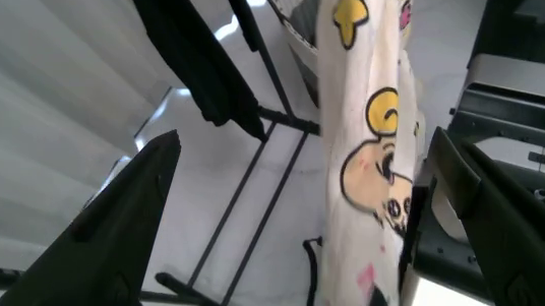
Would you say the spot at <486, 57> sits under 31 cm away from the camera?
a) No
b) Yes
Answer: a) No
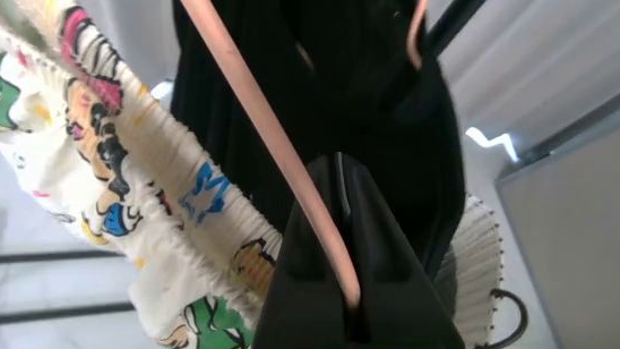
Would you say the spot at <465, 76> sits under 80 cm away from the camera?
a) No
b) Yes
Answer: a) No
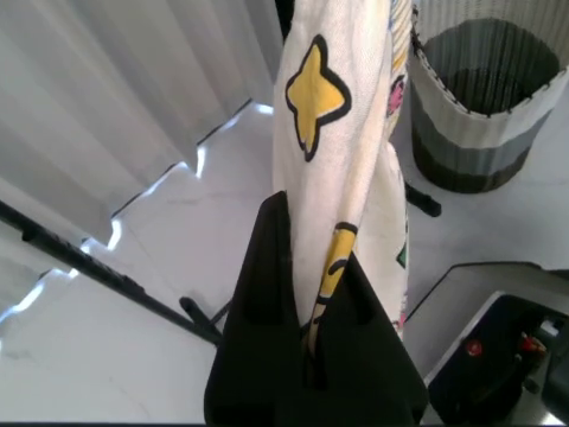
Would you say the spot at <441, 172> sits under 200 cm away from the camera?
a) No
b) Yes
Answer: b) Yes
